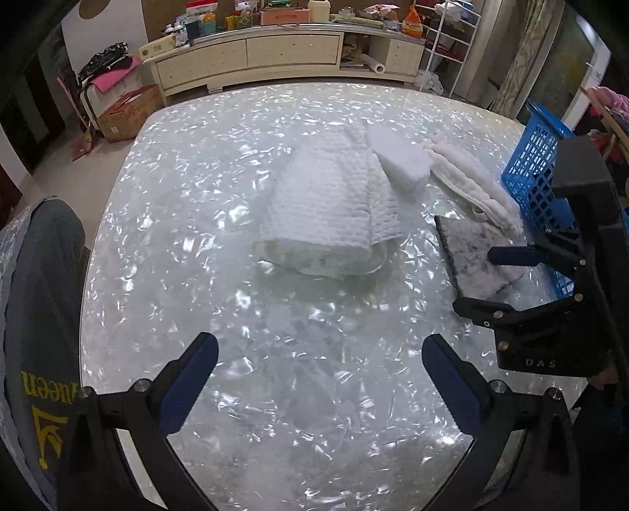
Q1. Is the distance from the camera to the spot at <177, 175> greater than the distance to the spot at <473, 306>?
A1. yes

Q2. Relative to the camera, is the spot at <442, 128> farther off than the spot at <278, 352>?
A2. yes

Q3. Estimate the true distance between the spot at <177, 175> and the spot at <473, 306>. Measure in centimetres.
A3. ~30.2 cm

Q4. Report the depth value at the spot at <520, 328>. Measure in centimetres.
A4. ~10.6 cm

